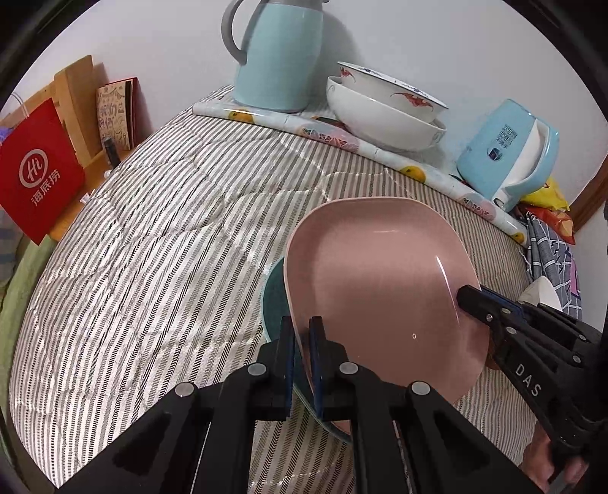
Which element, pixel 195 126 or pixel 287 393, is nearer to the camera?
pixel 287 393

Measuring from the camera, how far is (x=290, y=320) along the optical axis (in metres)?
0.11

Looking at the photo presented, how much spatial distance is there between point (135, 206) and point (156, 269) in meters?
0.08

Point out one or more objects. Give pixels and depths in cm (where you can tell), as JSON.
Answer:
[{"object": "blue kettle", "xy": [509, 152]}, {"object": "dark teal plate", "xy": [274, 300]}, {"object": "pink square plate", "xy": [380, 281], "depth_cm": 15.4}, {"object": "pale blue jug", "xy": [277, 57]}, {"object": "red paper bag", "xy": [38, 171]}]

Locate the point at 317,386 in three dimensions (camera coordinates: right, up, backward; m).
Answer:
(0.006, -0.044, -0.076)

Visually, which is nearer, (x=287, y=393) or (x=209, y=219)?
(x=287, y=393)

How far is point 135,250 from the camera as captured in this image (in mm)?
165

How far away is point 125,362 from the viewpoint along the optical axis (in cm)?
12.2

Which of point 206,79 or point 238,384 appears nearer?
point 238,384

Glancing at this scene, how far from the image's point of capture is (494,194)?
280mm

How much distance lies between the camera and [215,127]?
26.6 cm

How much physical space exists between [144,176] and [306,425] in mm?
282

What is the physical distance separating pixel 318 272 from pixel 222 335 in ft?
0.26

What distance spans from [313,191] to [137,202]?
7.24 inches

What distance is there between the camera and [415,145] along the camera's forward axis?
0.841ft

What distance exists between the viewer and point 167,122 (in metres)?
0.26

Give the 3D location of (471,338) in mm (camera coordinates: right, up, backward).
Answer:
(127, -55, -134)

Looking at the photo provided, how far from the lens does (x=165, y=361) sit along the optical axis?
13.1 cm
